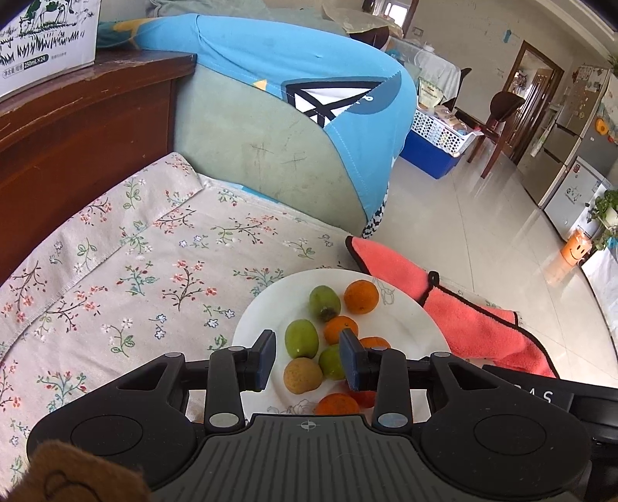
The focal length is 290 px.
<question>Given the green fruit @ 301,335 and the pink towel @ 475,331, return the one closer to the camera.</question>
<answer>The green fruit</answer>
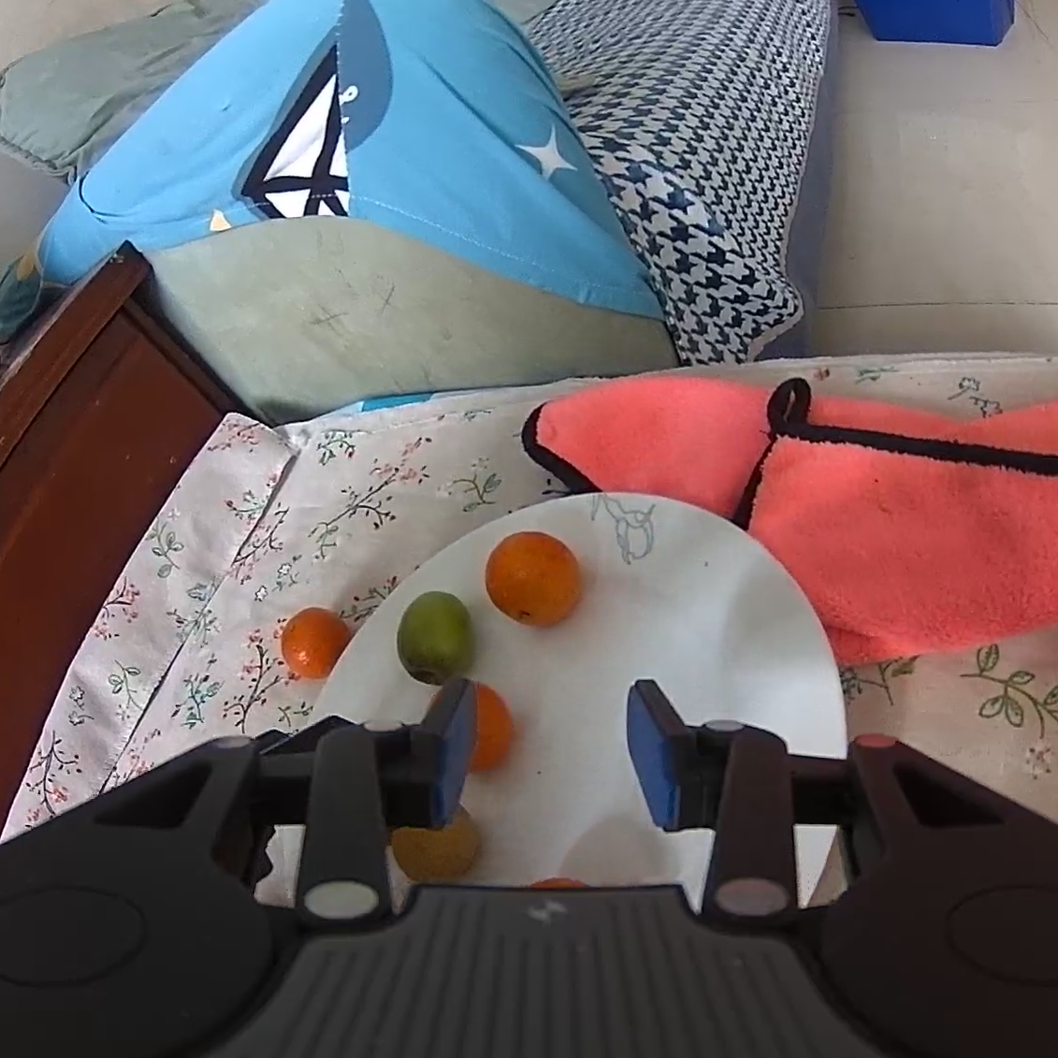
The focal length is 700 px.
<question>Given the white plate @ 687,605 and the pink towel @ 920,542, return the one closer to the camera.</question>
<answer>The pink towel</answer>
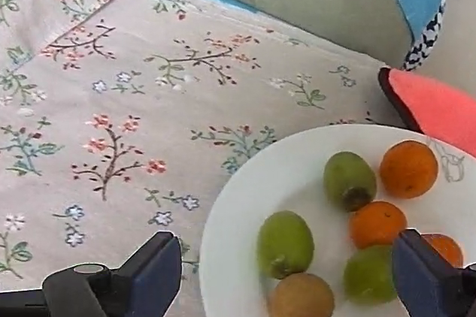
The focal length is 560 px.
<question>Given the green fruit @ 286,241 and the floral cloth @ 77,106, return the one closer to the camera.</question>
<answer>The green fruit</answer>
